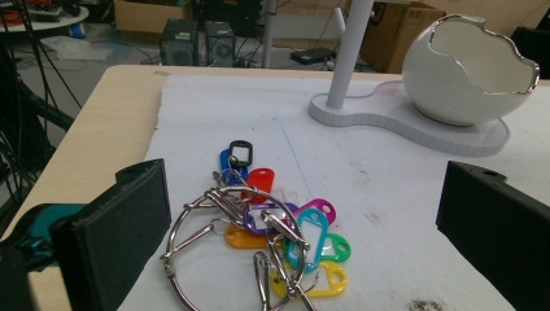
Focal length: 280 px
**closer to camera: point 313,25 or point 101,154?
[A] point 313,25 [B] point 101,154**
B

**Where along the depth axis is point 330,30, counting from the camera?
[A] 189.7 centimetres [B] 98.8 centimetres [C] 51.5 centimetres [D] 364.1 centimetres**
A

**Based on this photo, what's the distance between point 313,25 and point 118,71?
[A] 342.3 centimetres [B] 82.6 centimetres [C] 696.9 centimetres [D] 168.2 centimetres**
D

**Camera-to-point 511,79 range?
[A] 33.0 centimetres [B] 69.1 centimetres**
A

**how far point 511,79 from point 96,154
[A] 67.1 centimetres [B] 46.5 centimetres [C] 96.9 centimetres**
B

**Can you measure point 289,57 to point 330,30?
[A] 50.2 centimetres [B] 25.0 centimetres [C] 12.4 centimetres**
A

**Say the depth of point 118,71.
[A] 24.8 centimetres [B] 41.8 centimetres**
B

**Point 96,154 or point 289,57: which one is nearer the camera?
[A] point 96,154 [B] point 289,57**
A

